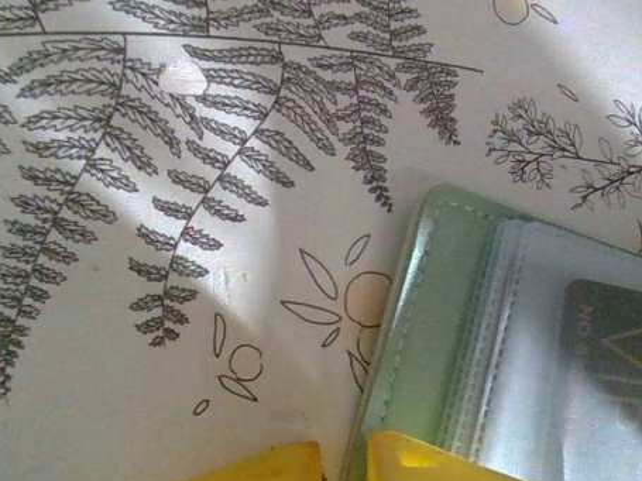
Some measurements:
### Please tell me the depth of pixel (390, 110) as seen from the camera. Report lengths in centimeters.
10.2

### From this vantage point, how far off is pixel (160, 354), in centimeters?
8.6

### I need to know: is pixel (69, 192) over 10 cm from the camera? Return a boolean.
False

